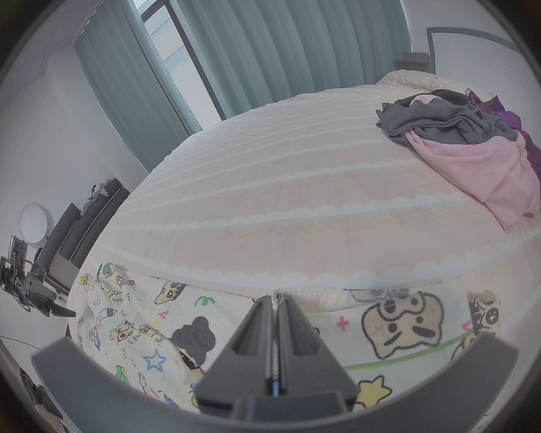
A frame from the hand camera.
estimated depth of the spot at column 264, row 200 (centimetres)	20.9
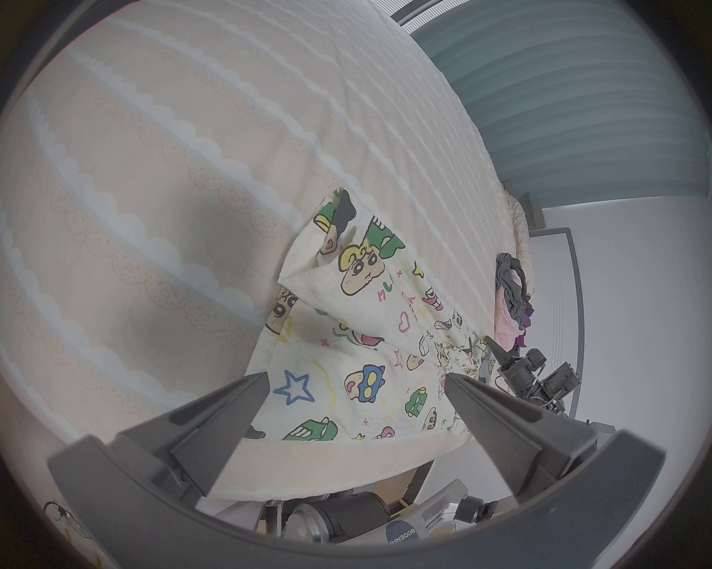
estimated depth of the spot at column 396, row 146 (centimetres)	25.0
